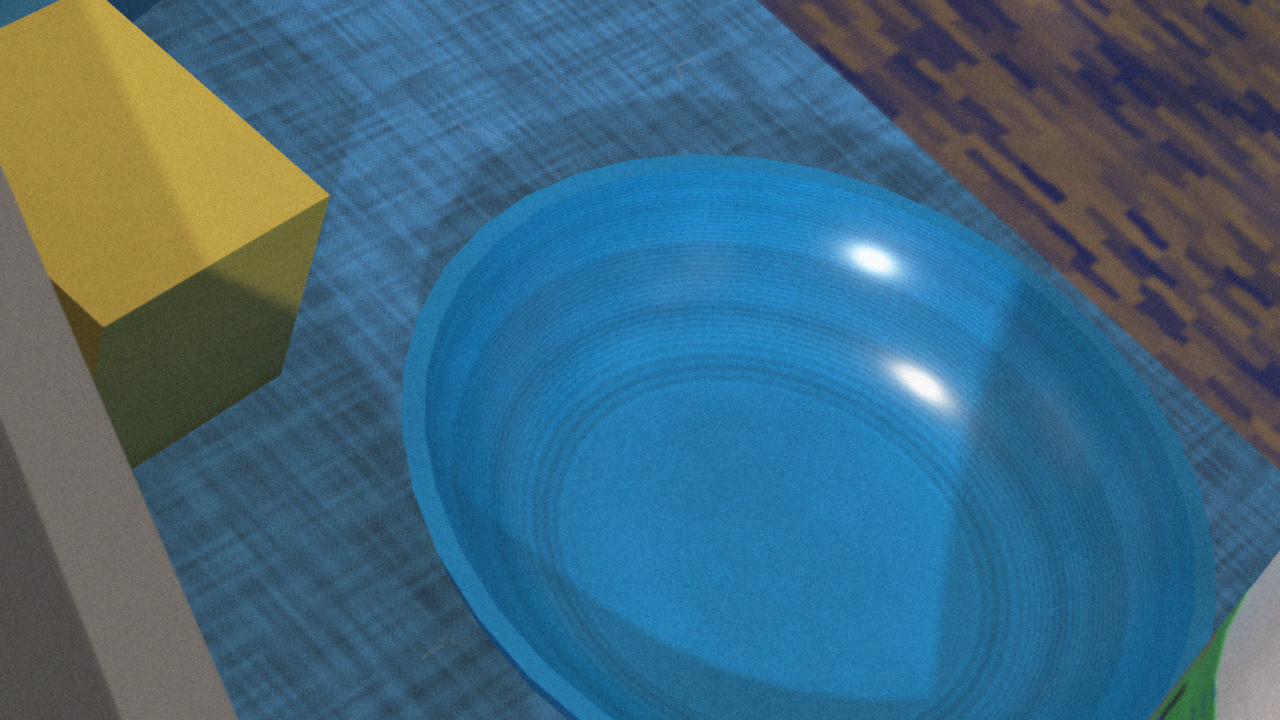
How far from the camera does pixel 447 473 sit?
1.099ft

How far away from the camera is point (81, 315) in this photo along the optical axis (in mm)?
311

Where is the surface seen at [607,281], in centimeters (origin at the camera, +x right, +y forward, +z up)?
(-0.5, 37.1, 1.1)

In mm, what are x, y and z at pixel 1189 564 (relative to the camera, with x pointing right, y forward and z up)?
(74, 351, -28)

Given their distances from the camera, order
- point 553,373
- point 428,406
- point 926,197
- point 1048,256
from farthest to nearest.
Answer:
1. point 1048,256
2. point 926,197
3. point 553,373
4. point 428,406

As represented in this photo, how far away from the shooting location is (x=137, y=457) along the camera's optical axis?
1.118 ft

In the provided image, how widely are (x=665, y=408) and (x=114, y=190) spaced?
0.288 feet

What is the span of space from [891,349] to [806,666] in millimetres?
57

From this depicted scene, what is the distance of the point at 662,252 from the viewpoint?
37.5 cm

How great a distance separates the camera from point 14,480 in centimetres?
24.7

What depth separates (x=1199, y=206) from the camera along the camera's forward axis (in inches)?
75.80

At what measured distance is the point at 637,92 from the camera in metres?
0.418

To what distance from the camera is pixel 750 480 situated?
1.199 feet

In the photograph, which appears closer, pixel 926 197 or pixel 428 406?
pixel 428 406

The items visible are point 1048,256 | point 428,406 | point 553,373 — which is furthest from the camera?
point 1048,256

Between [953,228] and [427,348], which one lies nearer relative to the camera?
[427,348]

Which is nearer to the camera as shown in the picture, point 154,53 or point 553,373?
point 154,53

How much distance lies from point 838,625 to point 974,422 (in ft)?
0.141

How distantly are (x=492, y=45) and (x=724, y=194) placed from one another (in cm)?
5.9

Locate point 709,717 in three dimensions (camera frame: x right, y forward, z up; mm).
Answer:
(9, 336, -46)

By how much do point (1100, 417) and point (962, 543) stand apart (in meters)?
0.027

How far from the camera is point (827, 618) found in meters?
0.353

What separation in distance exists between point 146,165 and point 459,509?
59 millimetres
